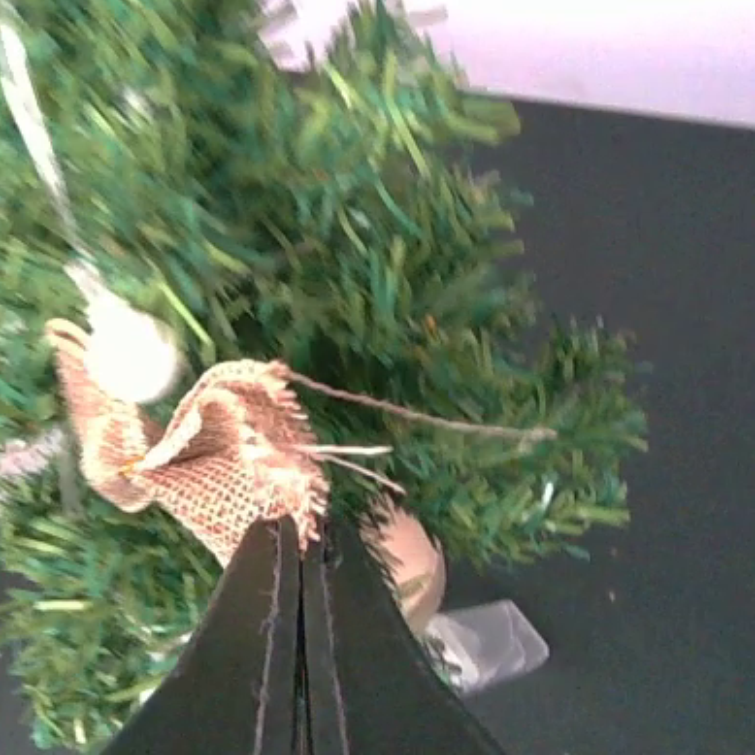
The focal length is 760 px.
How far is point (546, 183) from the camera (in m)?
0.593
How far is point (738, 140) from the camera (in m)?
0.573
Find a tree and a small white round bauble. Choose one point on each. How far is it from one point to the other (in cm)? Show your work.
Tree: at (292, 216), depth ≈ 17.4 cm
Small white round bauble: at (136, 365), depth ≈ 12.6 cm
Offset across the image ≈ 4.0 cm
Depth offset = 17.4 - 12.6 = 4.8 cm
Straight-line distance = √(offset across the image² + depth offset²) = √(4.0² + 4.8²) = 6.2 cm
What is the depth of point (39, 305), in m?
0.180
